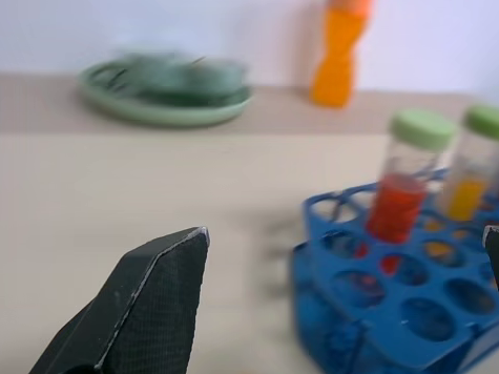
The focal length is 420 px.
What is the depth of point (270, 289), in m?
0.263
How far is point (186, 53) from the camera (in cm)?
59.3
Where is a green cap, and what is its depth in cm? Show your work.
Pixel: (421, 129)
Edges: (393, 119), (451, 138)
Apparent size = √((451 - 393)² + (138 - 119)²) = 61 px
True size ≈ 3.3 cm
Depth = focal length × true size / apparent size = 420 × 3.3 / 61 = 22.7 cm
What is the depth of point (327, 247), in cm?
25.1
